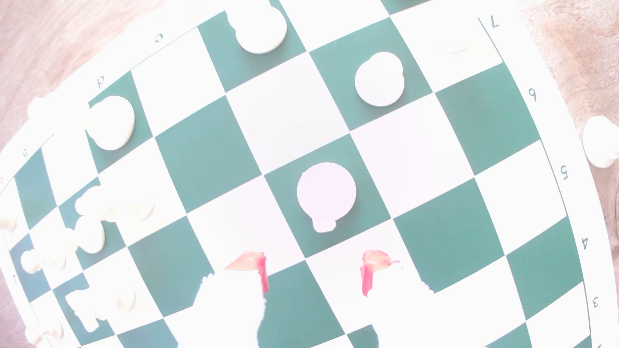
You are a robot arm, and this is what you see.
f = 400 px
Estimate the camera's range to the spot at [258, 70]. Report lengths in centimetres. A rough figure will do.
It's roughly 15 cm from the lens.
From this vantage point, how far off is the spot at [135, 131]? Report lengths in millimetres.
Its depth is about 158 mm.
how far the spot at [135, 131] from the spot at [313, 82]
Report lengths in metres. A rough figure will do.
They're about 0.08 m apart.
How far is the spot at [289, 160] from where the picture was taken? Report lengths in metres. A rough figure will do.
Its depth is about 0.15 m.
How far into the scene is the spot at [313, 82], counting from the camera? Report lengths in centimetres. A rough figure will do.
Maybe 15 cm.
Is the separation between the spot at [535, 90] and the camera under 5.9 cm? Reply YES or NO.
NO
